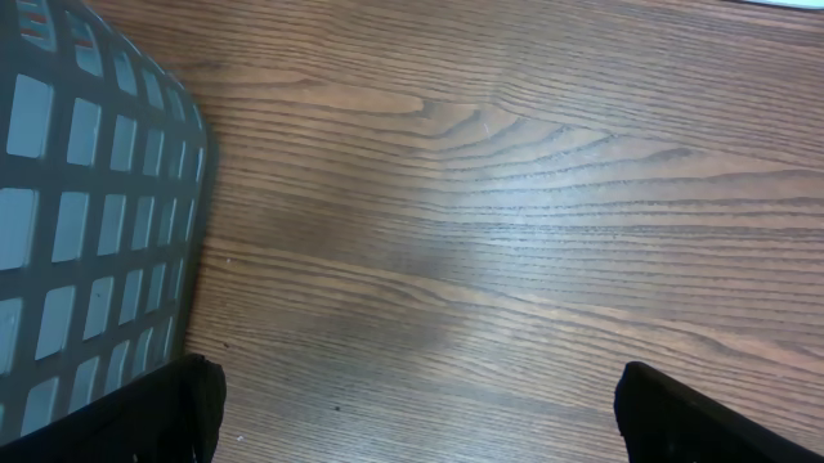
[INFO] the grey basket at [77, 192] vertical misalignment, end effector frame (centimetres): up 1.8
[INFO] gripper approach distance the grey basket at [77, 192] (centimetres): 7.4
[INFO] the grey basket at [77, 192] side relative to gripper (left/right): left
